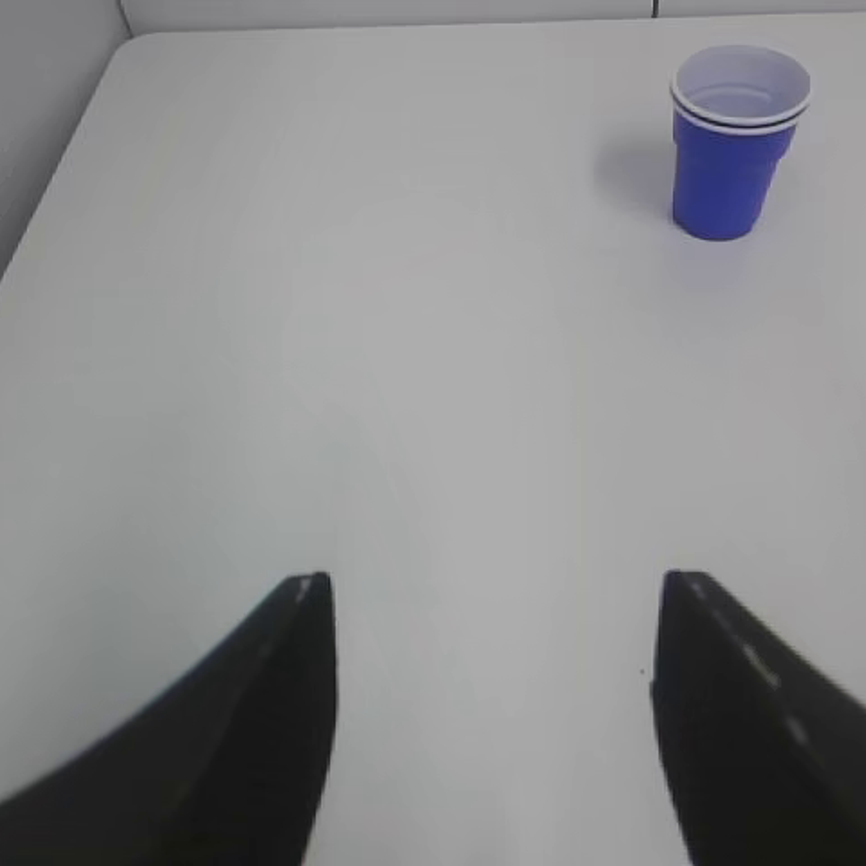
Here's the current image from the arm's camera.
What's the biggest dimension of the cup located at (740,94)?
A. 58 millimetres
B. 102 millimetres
B
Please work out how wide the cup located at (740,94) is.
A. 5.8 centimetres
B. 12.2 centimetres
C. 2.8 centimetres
A
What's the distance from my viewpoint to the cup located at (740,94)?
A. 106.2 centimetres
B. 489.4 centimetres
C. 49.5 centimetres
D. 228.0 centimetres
C
